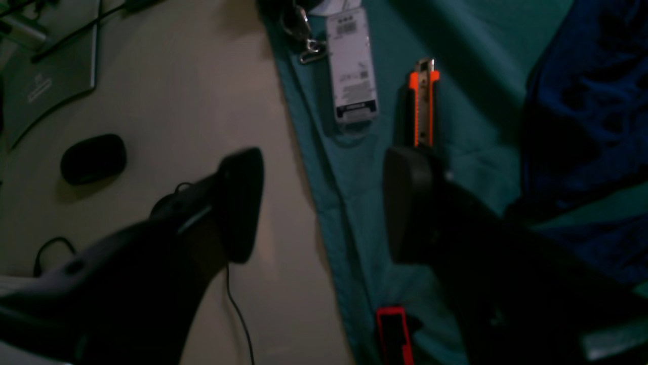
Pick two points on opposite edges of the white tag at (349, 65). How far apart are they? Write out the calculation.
Real size ~ 4.8 cm
Endpoints: (330, 68), (372, 62)
Size in the image = sqrt((372 - 330)**2 + (68 - 62)**2) = 42 px
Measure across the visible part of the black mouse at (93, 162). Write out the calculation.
Real size ~ 6.7 cm
Endpoints: (86, 139), (99, 180)
Size in the image = sqrt((99 - 86)**2 + (180 - 139)**2) = 43 px
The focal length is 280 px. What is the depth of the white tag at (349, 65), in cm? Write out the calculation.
Distance = focal length * real size / size in the image = 280 * 4.8 / 42 = 32.0 cm
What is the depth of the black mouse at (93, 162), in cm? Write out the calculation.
Distance = focal length * real size / size in the image = 280 * 6.7 / 43 = 43.6 cm
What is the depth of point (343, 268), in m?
0.31
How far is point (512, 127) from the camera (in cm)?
26.8
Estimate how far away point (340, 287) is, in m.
0.30
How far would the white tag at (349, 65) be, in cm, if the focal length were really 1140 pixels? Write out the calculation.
Distance = focal length * real size / size in the image = 1140 * 4.8 / 42 = 130.3 cm
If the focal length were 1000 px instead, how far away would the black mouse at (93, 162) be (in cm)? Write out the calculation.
Distance = focal length * real size / size in the image = 1000 * 6.7 / 43 = 155.8 cm
